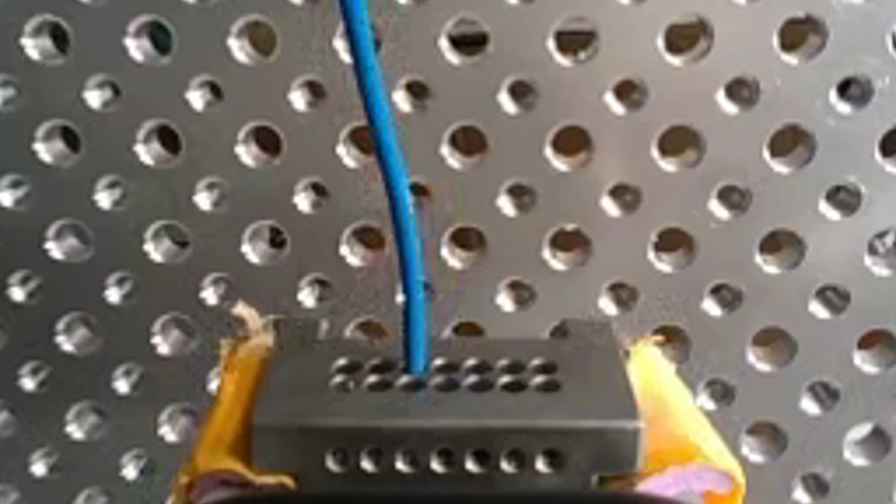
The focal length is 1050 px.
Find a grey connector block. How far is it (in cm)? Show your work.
Position in the image: (519, 414)
Edge pixels: (257, 404), (635, 404)
Size in pixels = 635 - 257 = 378 px
True size ≈ 4.2 cm
Distance = focal length × true size / size in pixels = 1050 × 4.2 / 378 = 11.7 cm
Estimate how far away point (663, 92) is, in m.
0.20
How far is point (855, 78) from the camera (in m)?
0.20
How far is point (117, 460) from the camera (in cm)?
22.7
